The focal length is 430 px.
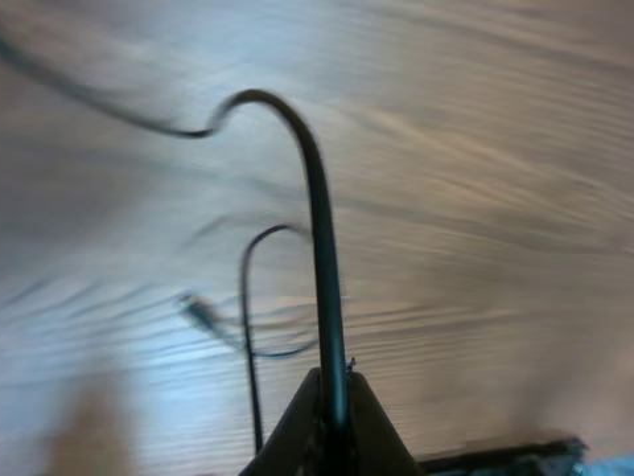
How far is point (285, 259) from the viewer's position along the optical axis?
35.0 cm

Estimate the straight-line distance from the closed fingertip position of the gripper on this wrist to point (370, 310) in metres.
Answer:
0.309

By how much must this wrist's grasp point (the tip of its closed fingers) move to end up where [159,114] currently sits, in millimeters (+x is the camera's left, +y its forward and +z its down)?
(106, 187, -113)

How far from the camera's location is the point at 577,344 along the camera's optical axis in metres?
0.548

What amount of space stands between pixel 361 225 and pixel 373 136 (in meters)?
0.074

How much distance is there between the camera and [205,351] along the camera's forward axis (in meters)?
0.350

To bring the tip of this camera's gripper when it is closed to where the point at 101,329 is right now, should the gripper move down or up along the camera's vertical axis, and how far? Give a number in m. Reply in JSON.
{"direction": "down", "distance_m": 0.032}

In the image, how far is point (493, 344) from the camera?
48.3cm

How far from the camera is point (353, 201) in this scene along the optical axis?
354 mm

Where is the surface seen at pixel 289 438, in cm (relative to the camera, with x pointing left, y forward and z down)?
(0.4, 6.3, 2.9)

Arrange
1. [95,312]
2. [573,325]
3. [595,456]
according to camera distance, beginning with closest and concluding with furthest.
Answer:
[95,312]
[573,325]
[595,456]

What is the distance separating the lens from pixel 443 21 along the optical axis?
331mm

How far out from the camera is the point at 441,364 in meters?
0.460

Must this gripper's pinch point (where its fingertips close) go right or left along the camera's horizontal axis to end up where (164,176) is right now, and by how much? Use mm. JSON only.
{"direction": "left", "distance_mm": 107}

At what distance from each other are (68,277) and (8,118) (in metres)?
0.104

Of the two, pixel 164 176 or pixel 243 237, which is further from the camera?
pixel 243 237

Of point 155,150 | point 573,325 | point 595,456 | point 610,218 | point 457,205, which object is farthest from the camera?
point 595,456

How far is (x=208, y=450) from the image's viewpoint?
38.3 centimetres

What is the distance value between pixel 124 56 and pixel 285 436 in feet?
0.881

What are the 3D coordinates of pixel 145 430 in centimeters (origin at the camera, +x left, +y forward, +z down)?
(13.9, 35.4, 15.6)

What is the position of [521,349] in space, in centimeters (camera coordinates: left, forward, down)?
(-24.8, 50.6, 13.6)

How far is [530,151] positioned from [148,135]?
0.342 m

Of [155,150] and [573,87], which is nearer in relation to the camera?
[155,150]

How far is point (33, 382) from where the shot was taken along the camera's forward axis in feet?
1.016

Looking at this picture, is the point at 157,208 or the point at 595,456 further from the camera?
the point at 595,456

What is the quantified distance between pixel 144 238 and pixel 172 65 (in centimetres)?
11.7

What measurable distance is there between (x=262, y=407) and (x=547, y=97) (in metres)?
0.393
